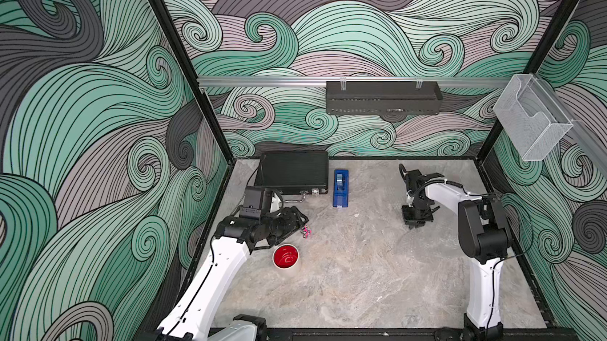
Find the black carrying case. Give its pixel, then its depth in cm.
(274, 174), 110.1 cm
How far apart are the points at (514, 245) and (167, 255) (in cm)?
121.8
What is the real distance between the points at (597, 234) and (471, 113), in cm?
59.6
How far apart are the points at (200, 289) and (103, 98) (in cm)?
52.4
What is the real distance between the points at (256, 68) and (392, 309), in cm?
94.6
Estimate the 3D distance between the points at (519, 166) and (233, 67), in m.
1.14
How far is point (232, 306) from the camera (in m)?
0.82
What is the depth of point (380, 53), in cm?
90.9
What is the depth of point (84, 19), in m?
0.57
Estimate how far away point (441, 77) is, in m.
0.97
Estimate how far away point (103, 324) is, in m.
0.62
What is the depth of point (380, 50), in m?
0.91
